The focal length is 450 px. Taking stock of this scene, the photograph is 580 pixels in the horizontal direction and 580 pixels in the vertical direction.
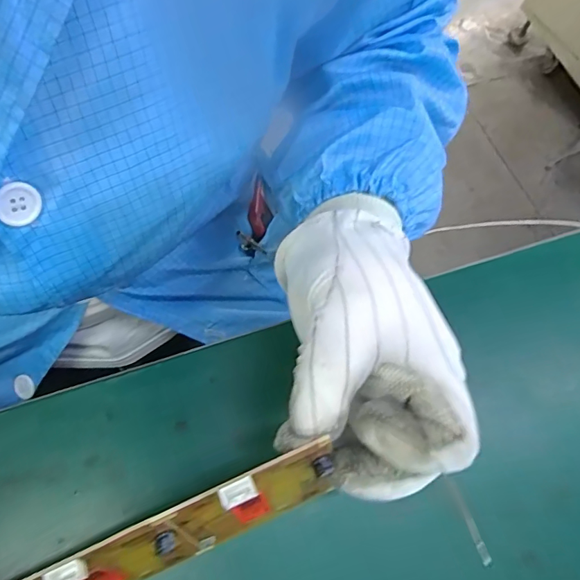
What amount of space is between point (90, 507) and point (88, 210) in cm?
16.0

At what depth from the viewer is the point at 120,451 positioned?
0.806 ft

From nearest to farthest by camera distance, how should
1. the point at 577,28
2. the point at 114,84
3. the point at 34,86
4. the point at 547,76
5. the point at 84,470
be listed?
the point at 34,86
the point at 114,84
the point at 84,470
the point at 577,28
the point at 547,76

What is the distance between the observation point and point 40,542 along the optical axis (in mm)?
218

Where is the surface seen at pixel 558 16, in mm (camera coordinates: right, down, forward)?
(729, -760, 1396)

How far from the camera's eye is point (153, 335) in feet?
1.24

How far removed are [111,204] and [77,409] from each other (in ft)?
0.43

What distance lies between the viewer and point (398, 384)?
0.20m

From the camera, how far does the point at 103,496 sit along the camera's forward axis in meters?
0.23

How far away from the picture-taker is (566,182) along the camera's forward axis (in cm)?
133.0

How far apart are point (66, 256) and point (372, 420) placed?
0.521 ft

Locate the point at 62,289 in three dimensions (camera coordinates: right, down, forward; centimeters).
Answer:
(-12.0, 0.0, 22.0)

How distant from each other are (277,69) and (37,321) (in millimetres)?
223

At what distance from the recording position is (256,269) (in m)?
0.44

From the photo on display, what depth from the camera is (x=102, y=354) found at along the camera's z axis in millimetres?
355

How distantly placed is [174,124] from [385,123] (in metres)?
0.12

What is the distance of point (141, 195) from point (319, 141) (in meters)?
0.13

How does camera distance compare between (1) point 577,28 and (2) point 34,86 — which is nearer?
(2) point 34,86

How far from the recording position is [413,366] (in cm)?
19.6

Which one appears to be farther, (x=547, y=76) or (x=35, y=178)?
(x=547, y=76)

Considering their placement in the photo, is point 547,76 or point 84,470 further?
point 547,76

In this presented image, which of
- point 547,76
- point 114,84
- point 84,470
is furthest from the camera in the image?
point 547,76

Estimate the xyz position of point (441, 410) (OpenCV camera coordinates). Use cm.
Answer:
(5.7, 4.7, 18.8)
